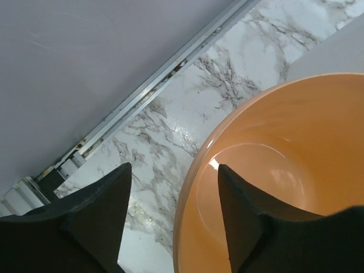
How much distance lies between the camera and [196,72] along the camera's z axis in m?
0.413

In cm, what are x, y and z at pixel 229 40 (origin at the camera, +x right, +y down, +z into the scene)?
(8.8, -17.7, 42.0)

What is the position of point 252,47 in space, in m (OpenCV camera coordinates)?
(0.129, -0.163, 0.418)

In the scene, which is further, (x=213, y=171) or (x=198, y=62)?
(x=198, y=62)

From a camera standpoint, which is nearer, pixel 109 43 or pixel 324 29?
pixel 109 43

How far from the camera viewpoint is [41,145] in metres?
0.352

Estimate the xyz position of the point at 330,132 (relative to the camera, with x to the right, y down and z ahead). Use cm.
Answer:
(17.2, -0.4, 26.1)

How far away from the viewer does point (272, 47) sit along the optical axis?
41.7 centimetres

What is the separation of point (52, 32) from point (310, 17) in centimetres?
43.6

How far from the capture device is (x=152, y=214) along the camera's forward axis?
38.2 cm

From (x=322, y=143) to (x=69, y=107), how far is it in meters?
0.349

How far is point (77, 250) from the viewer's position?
0.072 meters

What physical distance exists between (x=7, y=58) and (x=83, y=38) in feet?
0.255

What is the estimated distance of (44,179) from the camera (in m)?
0.407

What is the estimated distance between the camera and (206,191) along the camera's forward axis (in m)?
0.374

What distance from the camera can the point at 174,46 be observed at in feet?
1.400

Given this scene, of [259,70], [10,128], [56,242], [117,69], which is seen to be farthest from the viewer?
[259,70]

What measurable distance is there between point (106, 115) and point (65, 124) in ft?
0.283

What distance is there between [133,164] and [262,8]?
0.374 m

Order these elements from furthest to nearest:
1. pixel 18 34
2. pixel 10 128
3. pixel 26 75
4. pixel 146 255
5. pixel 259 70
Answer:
pixel 259 70
pixel 146 255
pixel 10 128
pixel 26 75
pixel 18 34

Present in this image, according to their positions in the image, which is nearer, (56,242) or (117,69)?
(56,242)

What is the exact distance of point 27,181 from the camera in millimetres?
395

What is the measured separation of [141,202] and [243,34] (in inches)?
13.81
